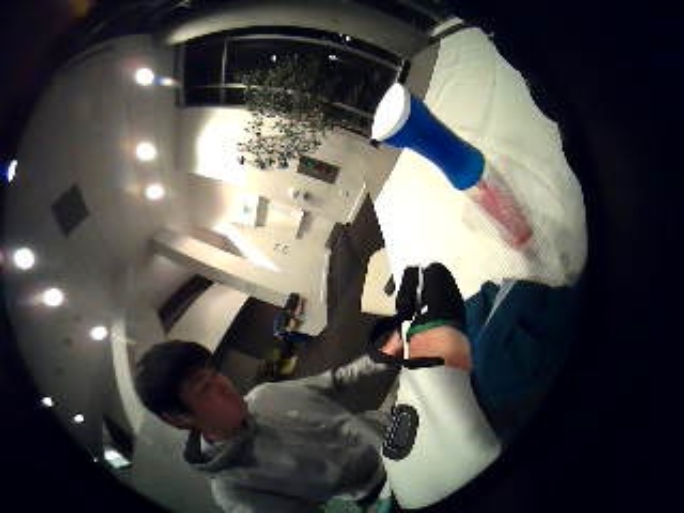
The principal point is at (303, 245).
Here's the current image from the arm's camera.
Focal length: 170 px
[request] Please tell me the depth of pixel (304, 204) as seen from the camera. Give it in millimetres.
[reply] Approximately 3092 mm
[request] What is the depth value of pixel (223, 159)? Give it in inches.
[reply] Approximately 109.5 in
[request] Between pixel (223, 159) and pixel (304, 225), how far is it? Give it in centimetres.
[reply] Approximately 221.1 cm
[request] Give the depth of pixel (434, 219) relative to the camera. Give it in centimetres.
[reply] Approximately 30.5 cm
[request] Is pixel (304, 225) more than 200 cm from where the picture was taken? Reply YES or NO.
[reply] YES
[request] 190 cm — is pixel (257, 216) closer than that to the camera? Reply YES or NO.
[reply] NO
